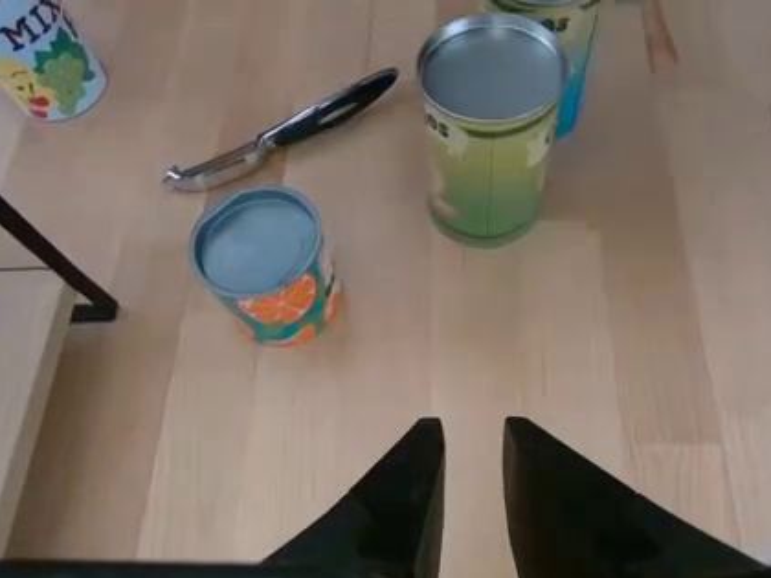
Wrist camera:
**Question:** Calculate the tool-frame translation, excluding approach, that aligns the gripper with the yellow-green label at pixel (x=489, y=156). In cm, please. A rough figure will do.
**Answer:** You'd move 2 centimetres right and 4 centimetres up.

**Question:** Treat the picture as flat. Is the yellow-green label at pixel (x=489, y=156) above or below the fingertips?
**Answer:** The yellow-green label at pixel (x=489, y=156) appears above the fingertips in the picture.

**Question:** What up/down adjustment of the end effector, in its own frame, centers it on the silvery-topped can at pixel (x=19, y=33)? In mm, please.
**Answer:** Move 105 millimetres up.

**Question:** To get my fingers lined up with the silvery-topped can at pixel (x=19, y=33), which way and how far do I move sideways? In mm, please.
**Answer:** Best guess: 245 millimetres left.

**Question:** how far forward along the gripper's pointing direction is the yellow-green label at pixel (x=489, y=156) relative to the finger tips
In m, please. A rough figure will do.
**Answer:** 0.19 metres ahead.

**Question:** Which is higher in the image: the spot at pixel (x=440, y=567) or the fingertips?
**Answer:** In the image, the fingertips appear higher than the spot at pixel (x=440, y=567).

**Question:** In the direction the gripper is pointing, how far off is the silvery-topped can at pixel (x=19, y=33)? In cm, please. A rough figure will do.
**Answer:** 29 centimetres more.

